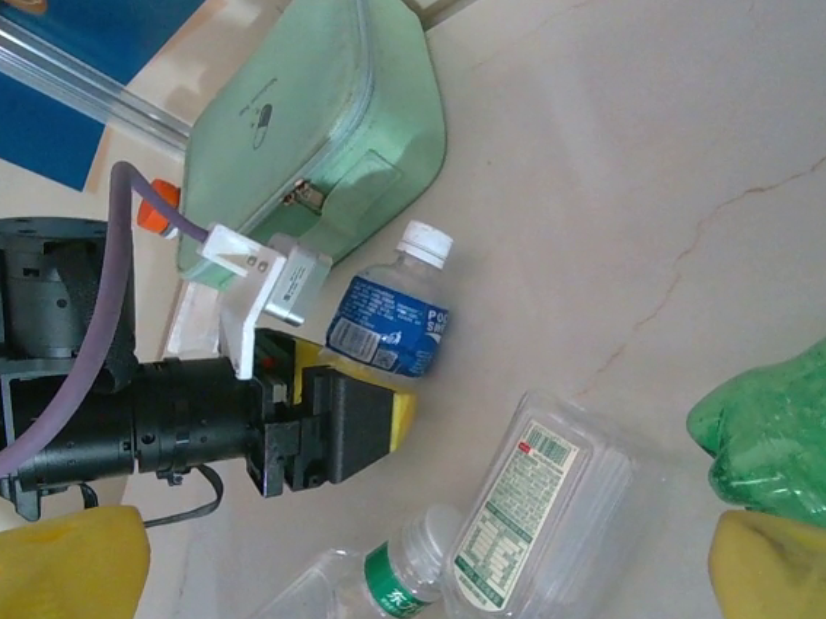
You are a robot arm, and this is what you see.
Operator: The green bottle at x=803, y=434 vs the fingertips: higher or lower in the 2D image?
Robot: higher
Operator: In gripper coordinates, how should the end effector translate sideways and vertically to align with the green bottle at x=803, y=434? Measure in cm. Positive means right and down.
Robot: [11.2, 3.1]
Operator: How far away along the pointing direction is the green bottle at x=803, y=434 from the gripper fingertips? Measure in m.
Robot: 0.070
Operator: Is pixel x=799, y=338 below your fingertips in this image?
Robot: no
